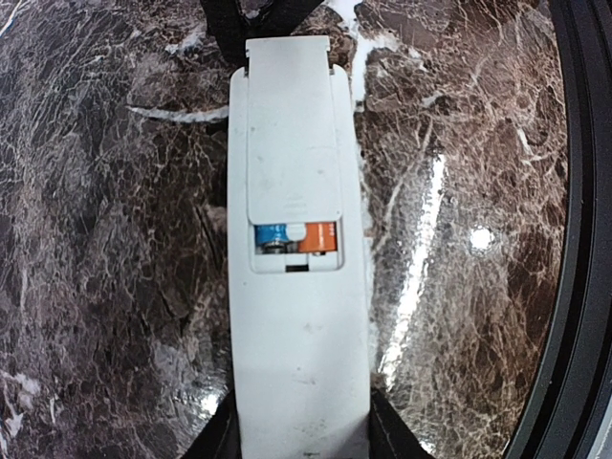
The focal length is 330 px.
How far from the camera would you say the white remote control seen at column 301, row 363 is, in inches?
Approximately 3.0 inches
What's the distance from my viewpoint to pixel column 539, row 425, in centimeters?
Approximately 9.1 centimeters
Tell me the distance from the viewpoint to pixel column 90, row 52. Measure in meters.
Approximately 0.117 meters
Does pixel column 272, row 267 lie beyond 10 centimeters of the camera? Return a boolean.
False
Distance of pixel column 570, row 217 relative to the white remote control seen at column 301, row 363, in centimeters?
Approximately 12.0 centimeters
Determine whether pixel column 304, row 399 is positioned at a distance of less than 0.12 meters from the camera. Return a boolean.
True
